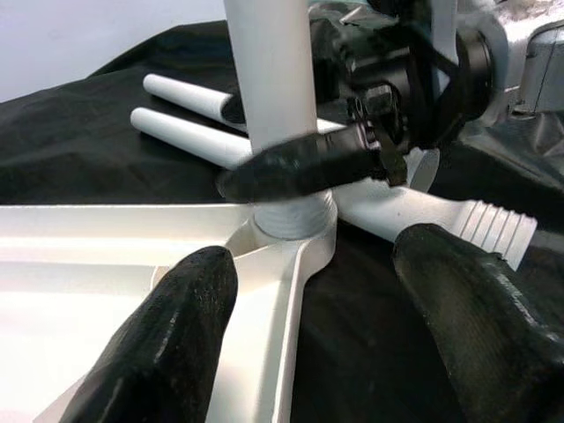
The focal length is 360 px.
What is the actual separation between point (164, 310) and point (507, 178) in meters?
0.27

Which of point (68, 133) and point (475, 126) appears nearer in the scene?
point (475, 126)

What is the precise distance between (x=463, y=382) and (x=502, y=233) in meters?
0.13

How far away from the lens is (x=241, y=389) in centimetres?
15.7

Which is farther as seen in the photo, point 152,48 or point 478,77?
point 152,48

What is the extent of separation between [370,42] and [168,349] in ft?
0.49

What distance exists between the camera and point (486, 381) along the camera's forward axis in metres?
0.07

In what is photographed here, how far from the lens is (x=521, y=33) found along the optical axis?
15.3 centimetres

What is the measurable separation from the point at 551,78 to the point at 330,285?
14.9 cm

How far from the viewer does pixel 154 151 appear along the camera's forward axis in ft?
1.02

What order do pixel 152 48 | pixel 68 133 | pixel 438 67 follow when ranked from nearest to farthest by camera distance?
pixel 438 67, pixel 68 133, pixel 152 48

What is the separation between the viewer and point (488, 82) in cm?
16.0

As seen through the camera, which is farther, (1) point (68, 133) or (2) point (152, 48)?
(2) point (152, 48)

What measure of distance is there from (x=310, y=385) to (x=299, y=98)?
135mm

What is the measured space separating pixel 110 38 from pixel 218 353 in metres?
0.51

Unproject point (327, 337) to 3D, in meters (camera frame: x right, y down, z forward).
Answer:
(0.023, 0.066, 0.188)

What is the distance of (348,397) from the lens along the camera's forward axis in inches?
6.50

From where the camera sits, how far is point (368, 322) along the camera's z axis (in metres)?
0.19

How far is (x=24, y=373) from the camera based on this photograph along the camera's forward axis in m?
0.17

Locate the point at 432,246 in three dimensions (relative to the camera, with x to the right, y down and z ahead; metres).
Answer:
(0.035, 0.008, 0.085)

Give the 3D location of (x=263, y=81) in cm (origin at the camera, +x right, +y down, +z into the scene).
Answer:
(-0.9, -5.7, 15.7)

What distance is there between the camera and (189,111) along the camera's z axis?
0.37m

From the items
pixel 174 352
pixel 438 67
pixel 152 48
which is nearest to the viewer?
pixel 174 352
